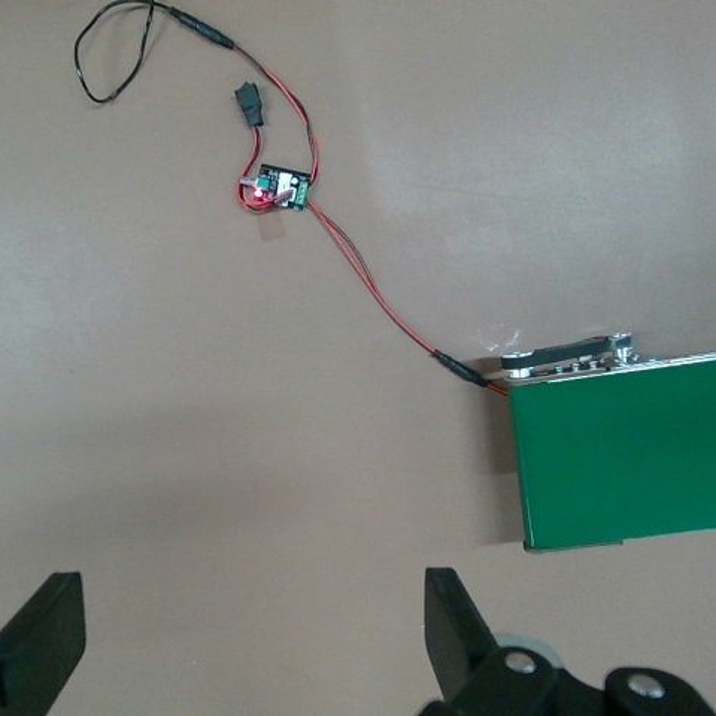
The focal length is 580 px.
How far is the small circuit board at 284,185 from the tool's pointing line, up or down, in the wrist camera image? Up 7.8 in
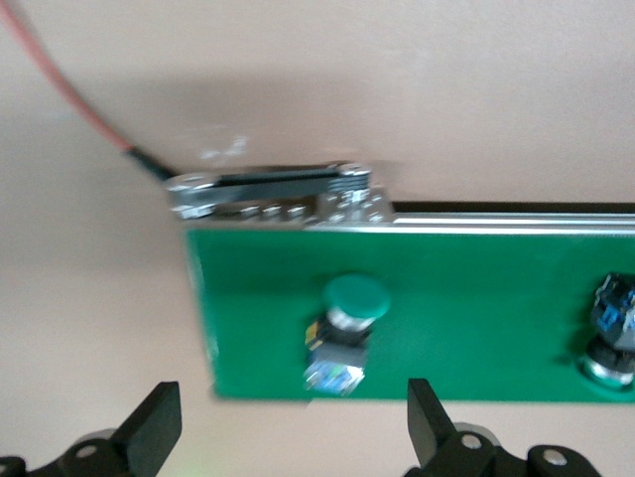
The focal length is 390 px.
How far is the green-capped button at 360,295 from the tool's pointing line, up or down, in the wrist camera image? Up 0.8 in
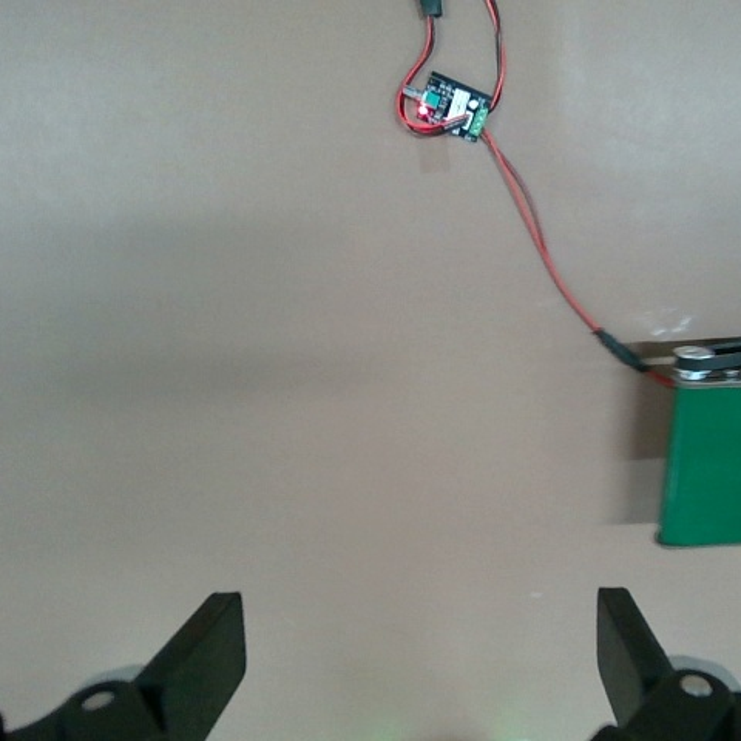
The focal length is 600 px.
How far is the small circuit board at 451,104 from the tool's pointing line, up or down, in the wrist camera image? Up 9.4 in
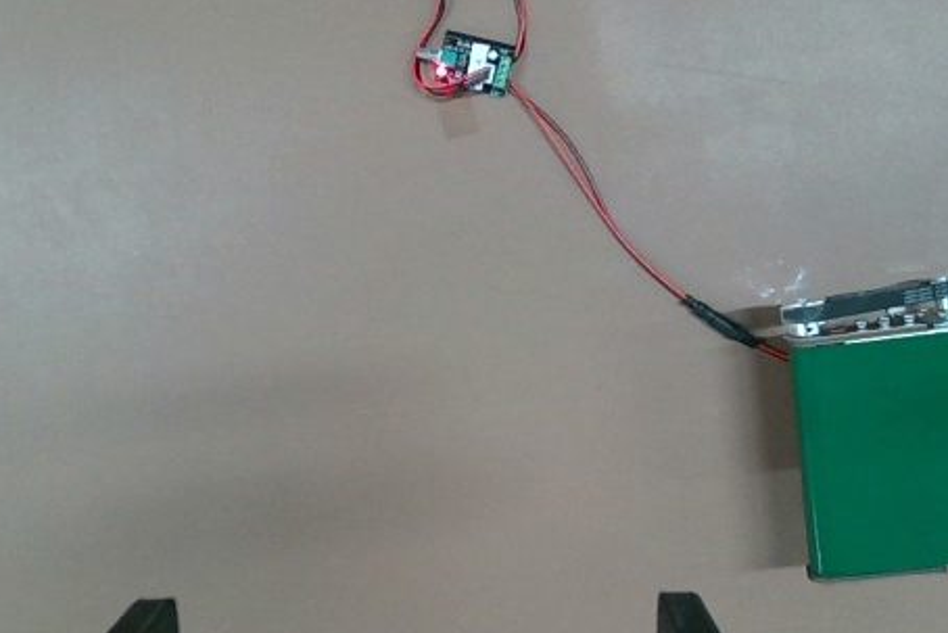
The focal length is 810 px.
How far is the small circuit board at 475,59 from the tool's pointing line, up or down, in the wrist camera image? Up 7.7 in
